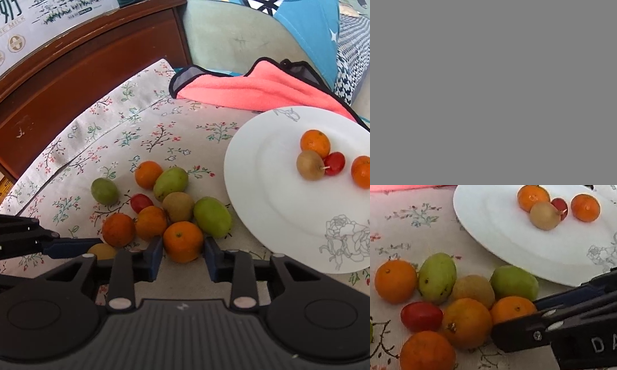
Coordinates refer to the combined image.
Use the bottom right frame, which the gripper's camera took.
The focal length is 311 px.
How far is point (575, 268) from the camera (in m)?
0.253
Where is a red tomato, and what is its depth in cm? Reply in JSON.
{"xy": [421, 316], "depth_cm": 19.5}
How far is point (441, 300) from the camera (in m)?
0.211
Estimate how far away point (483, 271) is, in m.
0.246
